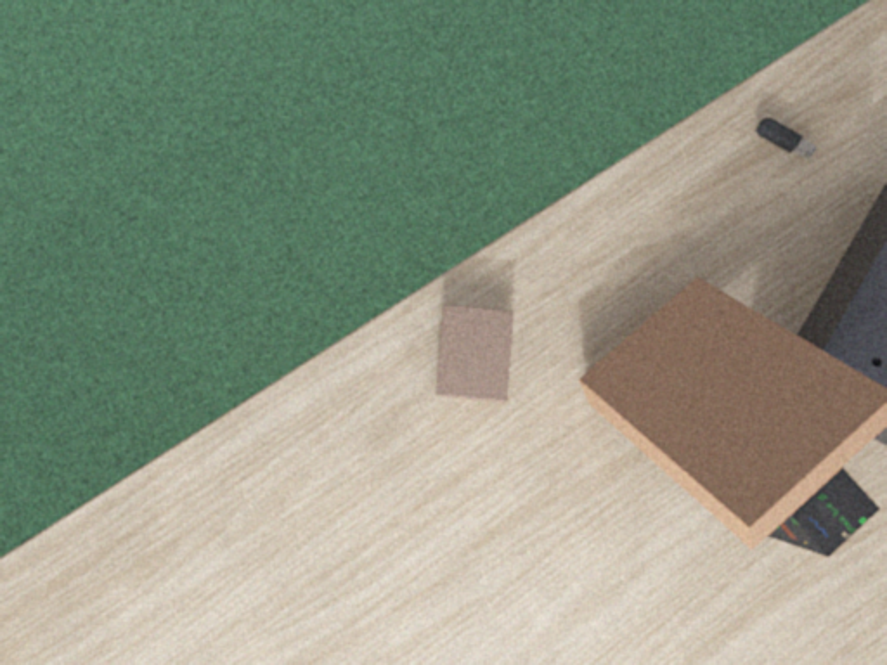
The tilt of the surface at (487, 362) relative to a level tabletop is 0 degrees.
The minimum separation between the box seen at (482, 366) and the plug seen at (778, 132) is 27.6 centimetres.
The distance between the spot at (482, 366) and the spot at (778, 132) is 33.4 centimetres.
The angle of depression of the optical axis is 82 degrees.
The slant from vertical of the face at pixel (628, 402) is 53 degrees.
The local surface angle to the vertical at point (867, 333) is 90 degrees.
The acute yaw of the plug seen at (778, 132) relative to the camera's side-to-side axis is 32 degrees.
